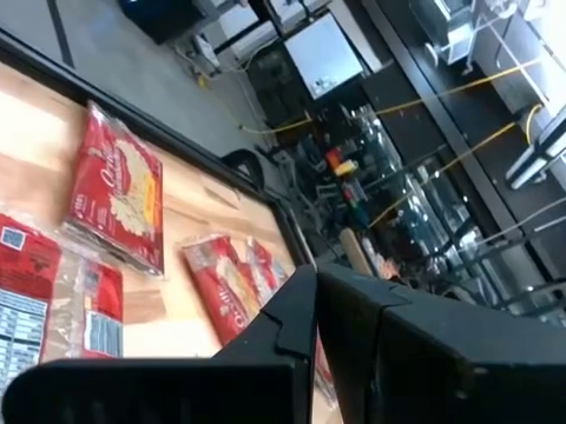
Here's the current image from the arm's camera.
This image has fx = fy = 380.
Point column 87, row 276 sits 27.6 centimeters from the camera.
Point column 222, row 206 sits 62.2 centimeters from the camera.
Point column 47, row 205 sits 29.1 centimeters from the camera.
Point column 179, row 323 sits 35.4 centimeters from the camera.
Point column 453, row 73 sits 358.9 centimeters from the camera.
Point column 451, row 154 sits 343.1 centimeters from the camera.
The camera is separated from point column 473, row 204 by 335.5 centimeters.
